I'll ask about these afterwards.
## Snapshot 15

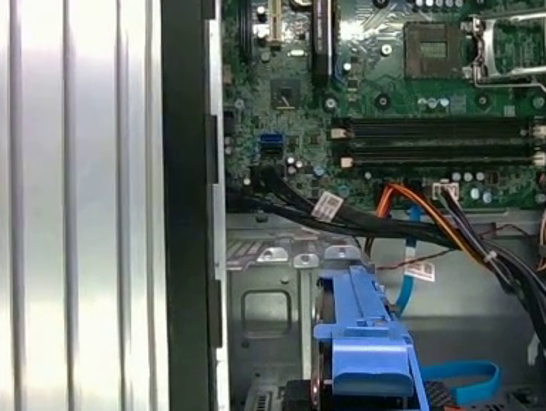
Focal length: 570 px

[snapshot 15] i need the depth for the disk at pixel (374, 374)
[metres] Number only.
0.125
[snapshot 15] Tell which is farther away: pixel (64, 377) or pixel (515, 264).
pixel (64, 377)
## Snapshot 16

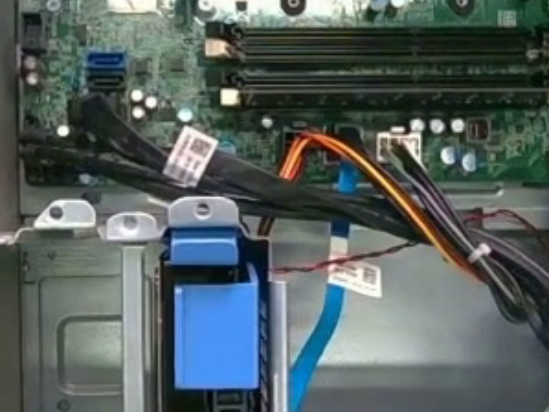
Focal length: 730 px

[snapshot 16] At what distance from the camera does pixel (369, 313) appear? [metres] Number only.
0.351
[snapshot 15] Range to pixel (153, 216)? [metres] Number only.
0.439
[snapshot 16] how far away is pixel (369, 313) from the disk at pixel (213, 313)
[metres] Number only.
0.181
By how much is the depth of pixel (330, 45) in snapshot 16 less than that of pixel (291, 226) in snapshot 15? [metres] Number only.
0.096
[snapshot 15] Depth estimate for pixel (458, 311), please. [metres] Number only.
0.437
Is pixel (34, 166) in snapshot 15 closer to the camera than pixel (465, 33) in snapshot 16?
No
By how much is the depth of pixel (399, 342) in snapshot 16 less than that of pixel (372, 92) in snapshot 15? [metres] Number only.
0.062
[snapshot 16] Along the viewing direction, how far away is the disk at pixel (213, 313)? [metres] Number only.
0.182
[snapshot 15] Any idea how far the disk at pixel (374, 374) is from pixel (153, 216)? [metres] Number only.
0.335
